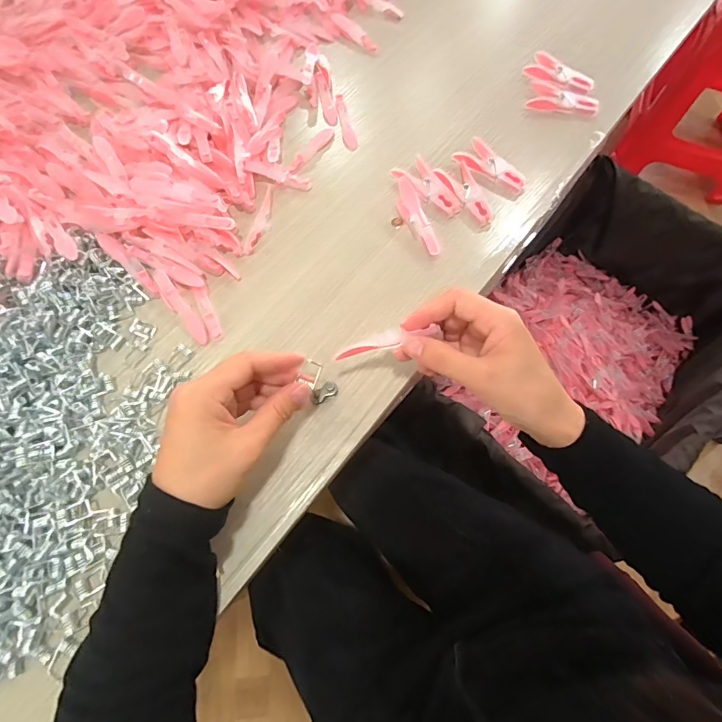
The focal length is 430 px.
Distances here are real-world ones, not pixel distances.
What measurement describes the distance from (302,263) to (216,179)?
11.8 cm

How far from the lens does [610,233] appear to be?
2.996 feet

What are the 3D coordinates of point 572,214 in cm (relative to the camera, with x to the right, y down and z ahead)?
(48.2, -33.2, 94.0)

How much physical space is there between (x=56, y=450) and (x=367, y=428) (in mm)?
238

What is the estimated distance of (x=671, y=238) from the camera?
836 millimetres

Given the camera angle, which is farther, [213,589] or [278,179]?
[278,179]

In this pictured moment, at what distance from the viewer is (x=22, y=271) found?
0.38 metres

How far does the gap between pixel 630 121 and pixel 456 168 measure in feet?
4.02

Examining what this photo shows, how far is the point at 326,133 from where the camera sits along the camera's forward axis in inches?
18.19

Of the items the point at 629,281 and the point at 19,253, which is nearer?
the point at 19,253

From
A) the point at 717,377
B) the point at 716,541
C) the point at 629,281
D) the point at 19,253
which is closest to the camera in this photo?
the point at 716,541

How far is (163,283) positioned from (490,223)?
1.008ft

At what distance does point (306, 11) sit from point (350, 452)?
0.53 meters

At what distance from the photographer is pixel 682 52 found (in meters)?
1.05

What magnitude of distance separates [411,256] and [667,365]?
846 mm

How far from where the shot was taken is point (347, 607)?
528mm

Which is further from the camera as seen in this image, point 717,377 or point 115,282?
point 717,377

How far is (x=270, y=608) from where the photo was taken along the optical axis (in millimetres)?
600

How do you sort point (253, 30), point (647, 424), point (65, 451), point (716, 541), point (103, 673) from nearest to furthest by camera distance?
point (103, 673) → point (716, 541) → point (65, 451) → point (253, 30) → point (647, 424)

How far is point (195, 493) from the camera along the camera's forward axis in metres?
0.25

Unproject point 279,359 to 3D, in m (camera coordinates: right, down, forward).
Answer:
(-0.055, -0.002, 0.294)

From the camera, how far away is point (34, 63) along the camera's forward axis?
480mm

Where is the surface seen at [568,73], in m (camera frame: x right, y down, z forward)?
(0.233, -0.322, 0.461)
